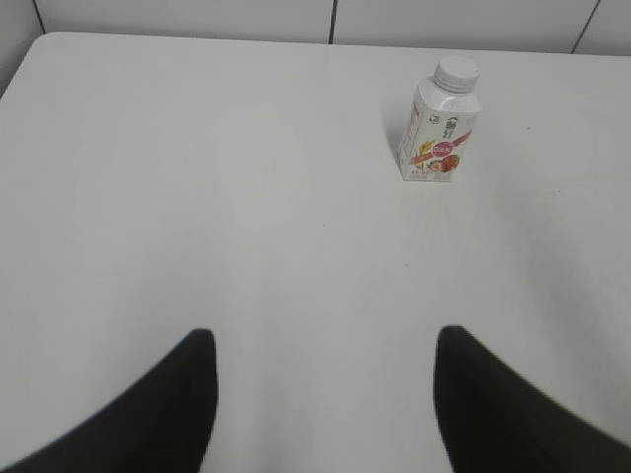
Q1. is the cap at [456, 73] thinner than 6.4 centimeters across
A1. yes

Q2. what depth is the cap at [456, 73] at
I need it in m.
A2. Maybe 0.399 meters.

